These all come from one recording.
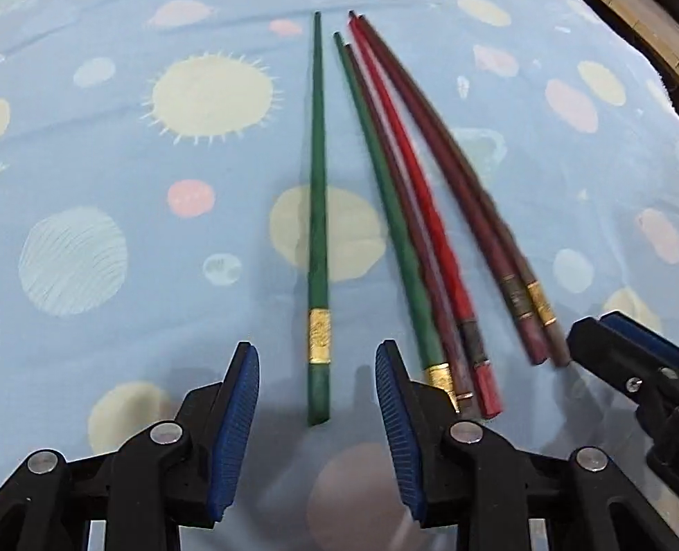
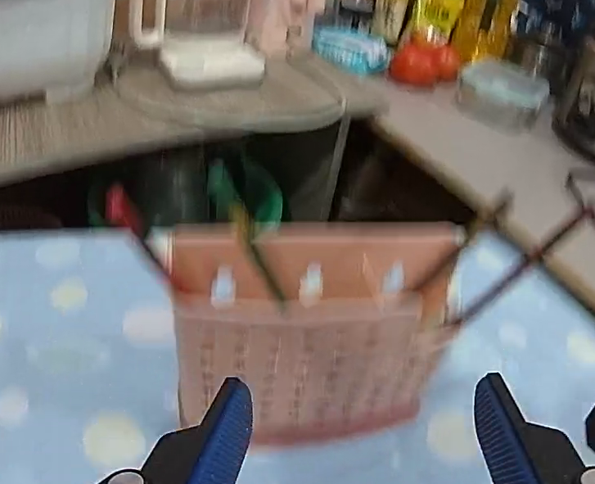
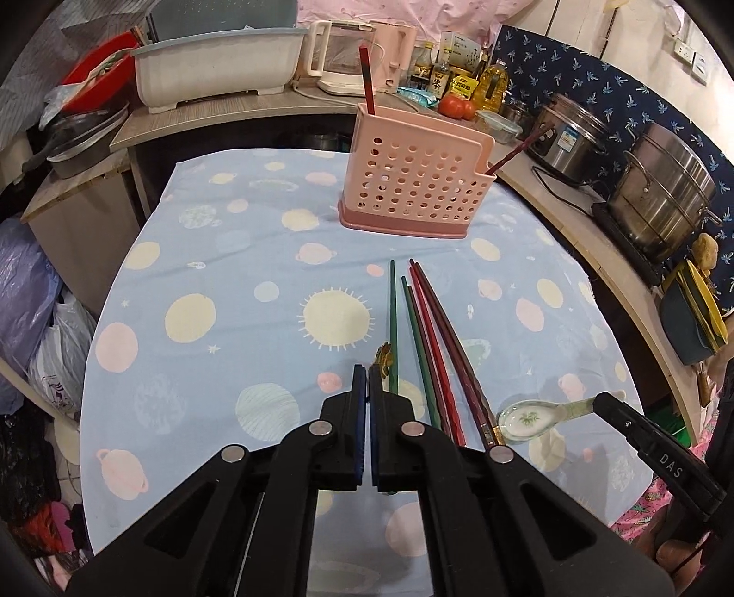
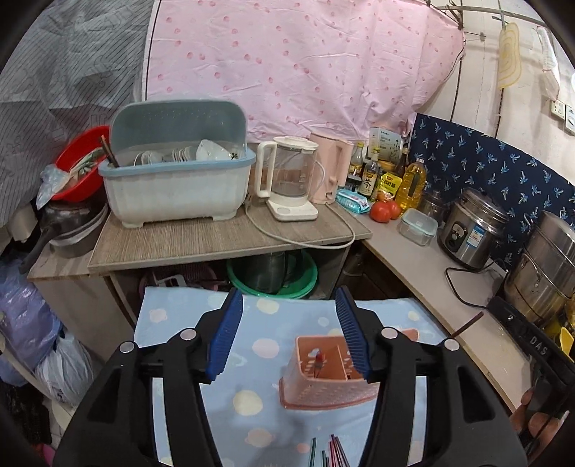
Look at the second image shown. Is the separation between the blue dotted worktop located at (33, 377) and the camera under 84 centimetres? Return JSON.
{"value": true}
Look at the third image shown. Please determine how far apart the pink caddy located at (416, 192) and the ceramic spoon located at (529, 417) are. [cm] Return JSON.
{"value_cm": 27.7}
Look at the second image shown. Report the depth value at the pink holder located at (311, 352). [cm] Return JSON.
{"value_cm": 28.4}
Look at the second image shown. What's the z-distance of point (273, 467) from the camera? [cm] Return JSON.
{"value_cm": 33.2}
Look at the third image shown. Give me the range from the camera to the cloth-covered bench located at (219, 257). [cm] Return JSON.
{"value_cm": 27.5}
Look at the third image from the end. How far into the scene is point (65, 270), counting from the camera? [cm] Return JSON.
{"value_cm": 45.3}
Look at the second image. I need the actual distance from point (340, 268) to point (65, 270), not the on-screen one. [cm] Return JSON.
{"value_cm": 28.2}
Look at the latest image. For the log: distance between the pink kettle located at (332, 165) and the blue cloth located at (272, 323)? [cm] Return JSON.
{"value_cm": 53.3}
